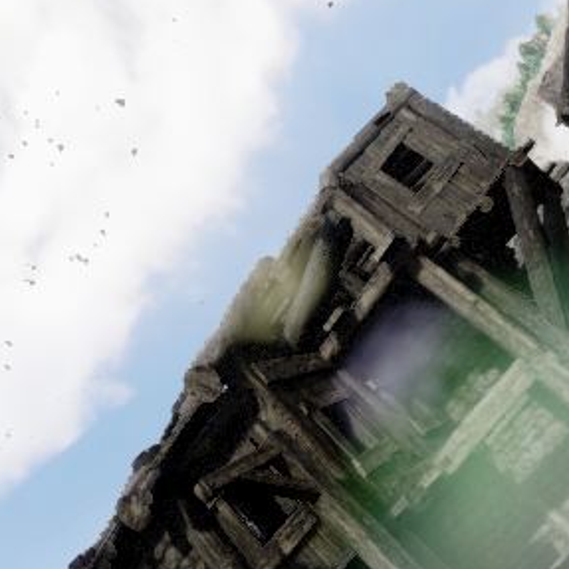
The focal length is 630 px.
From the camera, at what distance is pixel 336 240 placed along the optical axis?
11034mm

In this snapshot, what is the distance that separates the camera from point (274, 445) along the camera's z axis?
730cm

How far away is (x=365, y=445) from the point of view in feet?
32.4

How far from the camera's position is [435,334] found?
12431 millimetres

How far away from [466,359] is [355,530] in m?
6.12

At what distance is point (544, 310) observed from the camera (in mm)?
11439

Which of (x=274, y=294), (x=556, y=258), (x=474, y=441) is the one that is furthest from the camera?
(x=274, y=294)

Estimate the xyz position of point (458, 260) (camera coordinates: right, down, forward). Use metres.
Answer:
(3.44, -0.41, 12.18)

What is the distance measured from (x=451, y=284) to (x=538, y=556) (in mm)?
5632

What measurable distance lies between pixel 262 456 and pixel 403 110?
8.48m

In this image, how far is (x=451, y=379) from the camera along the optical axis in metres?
12.2

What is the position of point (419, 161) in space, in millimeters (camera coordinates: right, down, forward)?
(3373, -2947, 15594)

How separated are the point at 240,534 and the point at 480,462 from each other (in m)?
5.17

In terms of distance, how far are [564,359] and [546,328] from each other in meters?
0.65

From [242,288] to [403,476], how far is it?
15.3ft

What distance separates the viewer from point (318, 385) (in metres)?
10.3

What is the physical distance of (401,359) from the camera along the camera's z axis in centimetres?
1280

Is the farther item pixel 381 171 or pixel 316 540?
pixel 381 171

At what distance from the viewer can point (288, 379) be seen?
9847mm

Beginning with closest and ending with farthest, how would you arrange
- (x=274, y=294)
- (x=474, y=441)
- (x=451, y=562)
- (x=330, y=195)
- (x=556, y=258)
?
(x=474, y=441), (x=330, y=195), (x=451, y=562), (x=556, y=258), (x=274, y=294)

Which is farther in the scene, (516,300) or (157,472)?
(516,300)

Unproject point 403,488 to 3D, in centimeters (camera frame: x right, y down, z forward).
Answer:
(174, 298, 887)

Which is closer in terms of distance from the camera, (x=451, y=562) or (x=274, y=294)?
(x=451, y=562)
